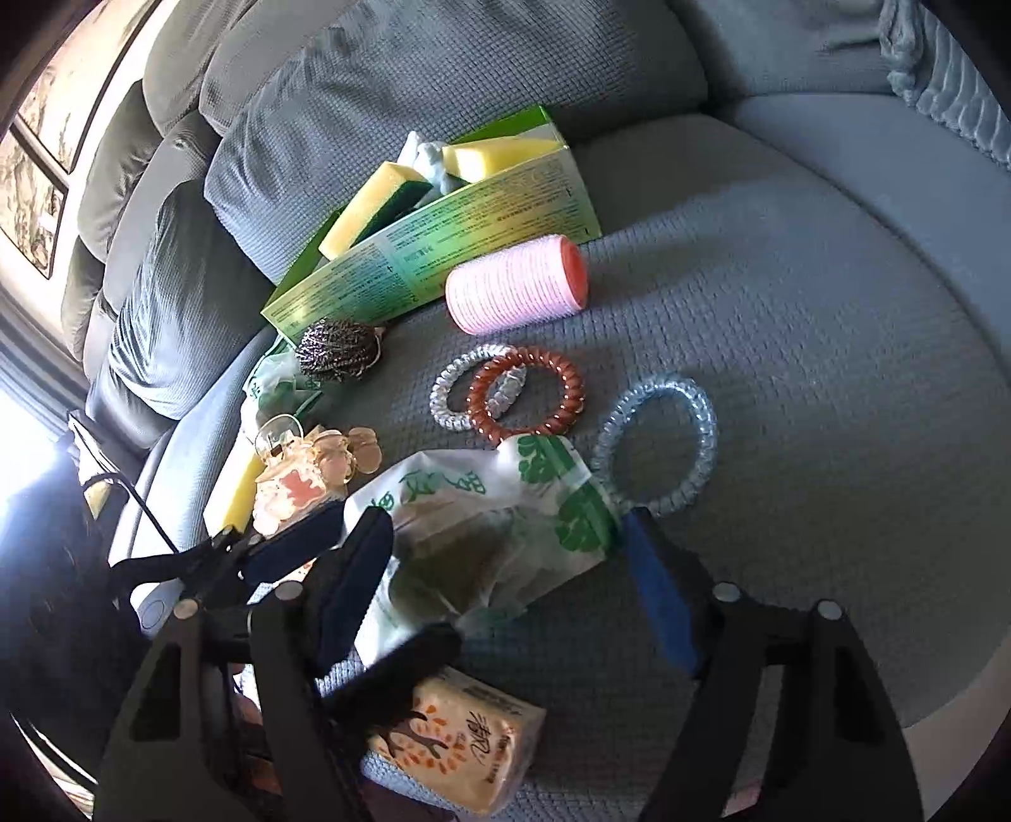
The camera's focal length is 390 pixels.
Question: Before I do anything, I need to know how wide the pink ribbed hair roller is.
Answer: 4.2 cm

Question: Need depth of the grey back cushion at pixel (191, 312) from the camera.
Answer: 48.7 cm

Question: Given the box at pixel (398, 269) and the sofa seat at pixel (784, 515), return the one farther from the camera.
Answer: the box

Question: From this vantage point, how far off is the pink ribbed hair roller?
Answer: 18.2 cm

